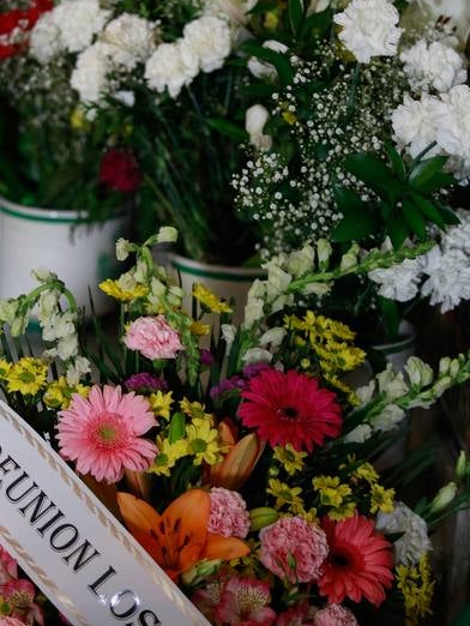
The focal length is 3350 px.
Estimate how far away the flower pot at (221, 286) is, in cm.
374.6
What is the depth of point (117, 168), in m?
3.923
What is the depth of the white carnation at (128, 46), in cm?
365.2
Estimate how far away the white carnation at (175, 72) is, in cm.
357.7
